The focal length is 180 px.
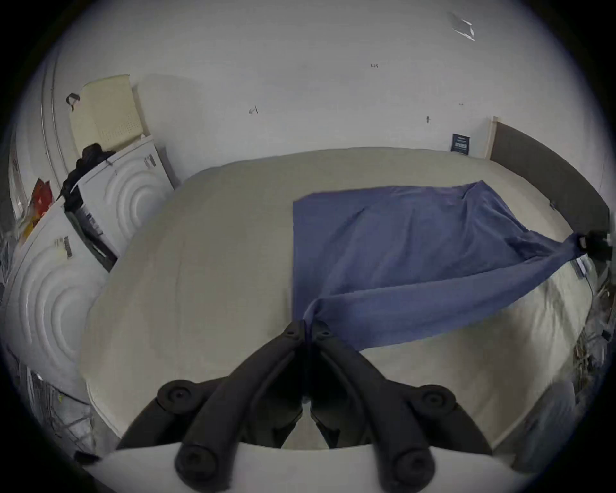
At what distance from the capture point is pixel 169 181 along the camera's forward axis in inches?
33.08

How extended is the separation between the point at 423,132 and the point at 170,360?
1.38 metres

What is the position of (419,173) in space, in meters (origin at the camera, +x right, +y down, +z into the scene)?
(0.403, -0.267, 0.546)

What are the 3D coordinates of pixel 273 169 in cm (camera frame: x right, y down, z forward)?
(-14.3, -31.3, 68.7)

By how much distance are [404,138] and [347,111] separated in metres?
0.37

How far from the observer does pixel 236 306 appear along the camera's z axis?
0.864 feet

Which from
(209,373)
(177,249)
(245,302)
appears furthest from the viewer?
(177,249)

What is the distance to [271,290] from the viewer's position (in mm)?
277

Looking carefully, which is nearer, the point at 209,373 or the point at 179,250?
the point at 209,373

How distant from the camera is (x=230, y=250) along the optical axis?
0.36 m

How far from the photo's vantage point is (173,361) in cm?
19.5

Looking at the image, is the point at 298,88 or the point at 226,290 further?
the point at 298,88

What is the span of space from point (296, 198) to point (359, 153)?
1.654 feet

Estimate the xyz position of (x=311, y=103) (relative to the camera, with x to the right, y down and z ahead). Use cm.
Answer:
(1.6, -72.0, 73.0)

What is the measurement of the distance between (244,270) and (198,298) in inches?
4.01

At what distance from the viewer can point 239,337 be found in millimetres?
227

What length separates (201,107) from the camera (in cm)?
67.7

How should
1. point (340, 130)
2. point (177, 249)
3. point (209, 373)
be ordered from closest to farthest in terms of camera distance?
point (209, 373) < point (177, 249) < point (340, 130)

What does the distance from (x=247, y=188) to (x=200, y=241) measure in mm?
264

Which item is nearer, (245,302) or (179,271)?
(245,302)

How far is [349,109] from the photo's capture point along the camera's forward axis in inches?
29.46

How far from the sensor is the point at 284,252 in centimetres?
33.4

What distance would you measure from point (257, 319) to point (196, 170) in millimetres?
1102
